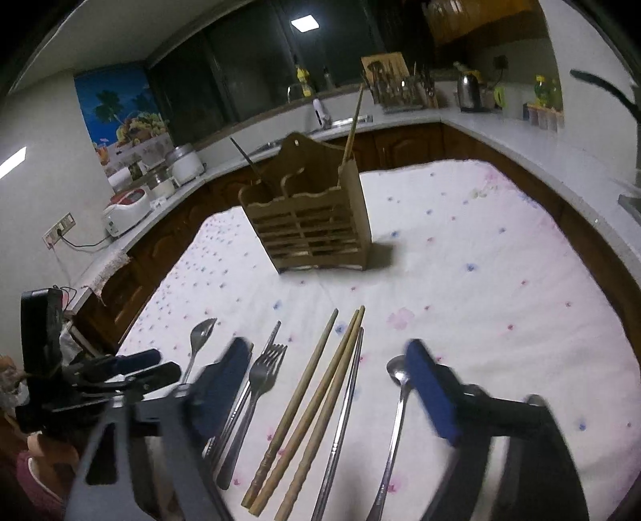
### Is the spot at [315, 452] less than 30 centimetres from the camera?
Yes

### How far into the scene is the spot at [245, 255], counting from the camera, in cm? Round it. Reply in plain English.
In camera coordinates, the spot at [245, 255] has a depth of 46 centimetres.

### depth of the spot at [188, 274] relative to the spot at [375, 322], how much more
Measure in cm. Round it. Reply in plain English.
Taking the spot at [375, 322] as the reference, the spot at [188, 274] is farther away by 23 centimetres.

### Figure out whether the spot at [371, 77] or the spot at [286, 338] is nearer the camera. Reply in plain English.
Looking at the spot at [286, 338] and the spot at [371, 77], what sits nearer the lens is the spot at [286, 338].

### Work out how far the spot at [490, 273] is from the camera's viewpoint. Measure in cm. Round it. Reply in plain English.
The spot at [490, 273] sits 25 centimetres from the camera.

